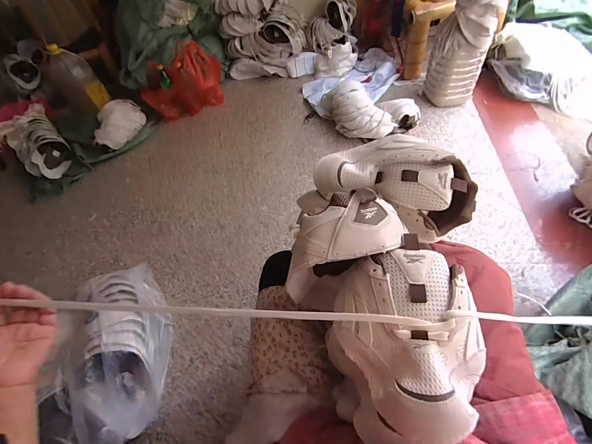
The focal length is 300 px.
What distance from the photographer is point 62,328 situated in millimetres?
721

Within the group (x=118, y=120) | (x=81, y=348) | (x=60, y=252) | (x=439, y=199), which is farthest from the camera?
(x=118, y=120)

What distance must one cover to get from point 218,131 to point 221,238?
63.4 centimetres

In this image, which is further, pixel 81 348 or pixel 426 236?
pixel 81 348

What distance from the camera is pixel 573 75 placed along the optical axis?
1.239 m

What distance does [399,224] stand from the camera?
1.170ft

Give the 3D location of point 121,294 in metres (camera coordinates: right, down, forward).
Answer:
(-0.462, 0.192, 0.793)

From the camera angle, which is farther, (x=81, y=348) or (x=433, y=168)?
(x=81, y=348)

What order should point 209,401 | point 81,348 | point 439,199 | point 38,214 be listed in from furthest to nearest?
point 38,214, point 209,401, point 81,348, point 439,199

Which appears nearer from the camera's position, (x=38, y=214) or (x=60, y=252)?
(x=60, y=252)

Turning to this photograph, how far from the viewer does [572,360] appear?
0.544 meters

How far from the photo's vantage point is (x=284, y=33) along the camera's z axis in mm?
1714

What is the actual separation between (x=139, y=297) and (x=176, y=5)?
59.99 inches

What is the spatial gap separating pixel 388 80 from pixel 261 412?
1.527 meters

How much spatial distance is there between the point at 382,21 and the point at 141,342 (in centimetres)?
181.3

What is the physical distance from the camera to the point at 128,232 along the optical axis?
3.710 feet

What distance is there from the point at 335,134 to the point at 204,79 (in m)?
0.753

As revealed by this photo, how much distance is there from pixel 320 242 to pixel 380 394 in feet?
0.525

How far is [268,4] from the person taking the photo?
156.6cm

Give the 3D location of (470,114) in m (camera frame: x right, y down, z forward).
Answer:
(0.747, -0.460, 1.285)

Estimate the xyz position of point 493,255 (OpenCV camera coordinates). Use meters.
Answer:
(0.592, 0.101, 0.902)

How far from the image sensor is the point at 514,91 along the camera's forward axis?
4.241ft

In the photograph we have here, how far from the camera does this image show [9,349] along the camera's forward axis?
32.7cm
